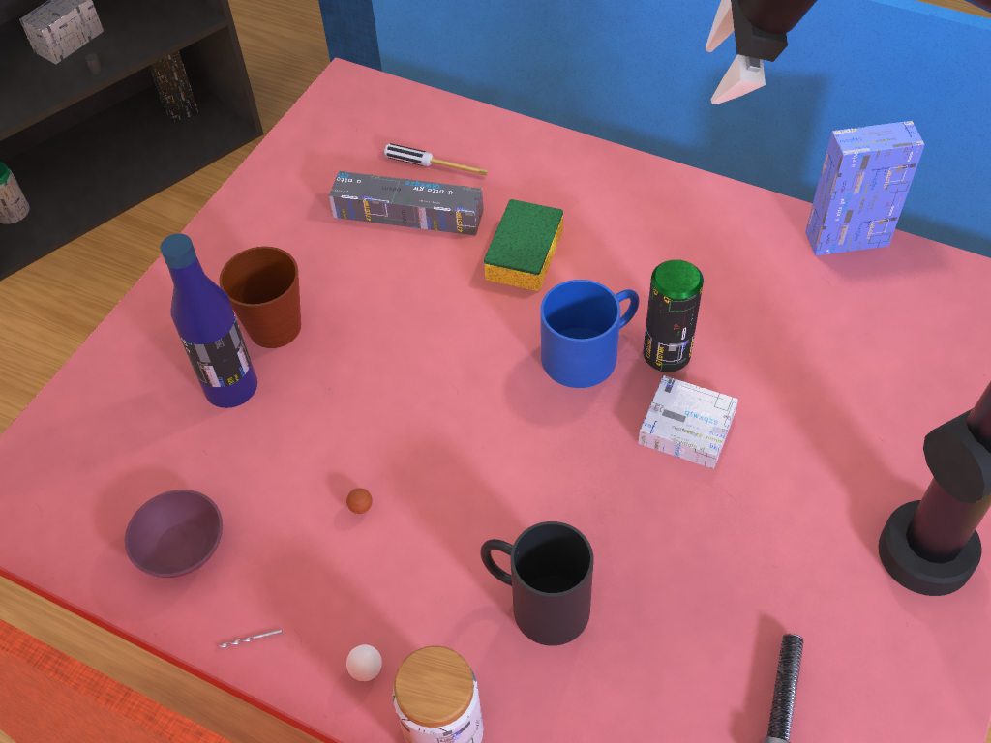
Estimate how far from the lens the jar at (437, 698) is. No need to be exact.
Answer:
92 cm
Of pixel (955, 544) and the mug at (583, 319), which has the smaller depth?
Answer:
Pixel (955, 544)
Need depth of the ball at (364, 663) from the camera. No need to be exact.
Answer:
104 cm
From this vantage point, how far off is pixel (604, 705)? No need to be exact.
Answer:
104 cm
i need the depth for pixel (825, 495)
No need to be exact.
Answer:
115 cm
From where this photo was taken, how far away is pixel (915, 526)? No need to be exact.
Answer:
106 cm
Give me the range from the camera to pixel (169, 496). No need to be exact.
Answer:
115 cm
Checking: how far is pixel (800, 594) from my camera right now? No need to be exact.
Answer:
109 cm
